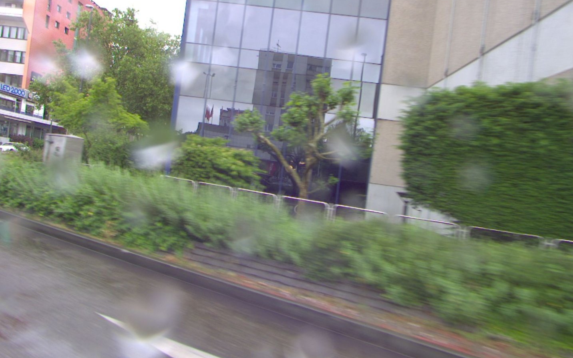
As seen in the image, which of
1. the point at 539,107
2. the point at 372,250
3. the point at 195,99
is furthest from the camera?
the point at 195,99

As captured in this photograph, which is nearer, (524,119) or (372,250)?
(372,250)

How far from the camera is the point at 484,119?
8571 mm

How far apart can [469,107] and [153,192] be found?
6.74 metres

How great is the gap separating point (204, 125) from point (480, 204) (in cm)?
1383

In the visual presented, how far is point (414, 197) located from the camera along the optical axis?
9386 mm

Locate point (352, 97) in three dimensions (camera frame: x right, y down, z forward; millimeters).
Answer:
(1997, -2414, 12238)

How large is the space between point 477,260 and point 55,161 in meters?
9.59

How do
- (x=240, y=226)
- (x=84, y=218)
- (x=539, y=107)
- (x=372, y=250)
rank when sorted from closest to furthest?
(x=372, y=250) < (x=240, y=226) < (x=84, y=218) < (x=539, y=107)

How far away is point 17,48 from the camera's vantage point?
198 feet

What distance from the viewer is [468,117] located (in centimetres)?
873

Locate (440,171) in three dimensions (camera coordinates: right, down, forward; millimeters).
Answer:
(3335, -147, 8909)

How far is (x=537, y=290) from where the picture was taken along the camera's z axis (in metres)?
4.43

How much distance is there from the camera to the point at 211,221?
6154 millimetres

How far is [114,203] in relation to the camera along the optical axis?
704 centimetres

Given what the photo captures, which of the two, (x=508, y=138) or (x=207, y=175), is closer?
(x=508, y=138)

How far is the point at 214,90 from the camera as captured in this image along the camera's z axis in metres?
19.3

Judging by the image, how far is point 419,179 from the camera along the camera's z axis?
9.19 meters

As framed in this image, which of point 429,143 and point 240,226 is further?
point 429,143

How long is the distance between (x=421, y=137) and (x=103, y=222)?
6.91 m

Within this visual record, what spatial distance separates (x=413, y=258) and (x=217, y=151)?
8188 mm

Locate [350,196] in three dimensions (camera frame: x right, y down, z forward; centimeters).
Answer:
(302, 80, 1940)

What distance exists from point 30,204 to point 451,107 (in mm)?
9146
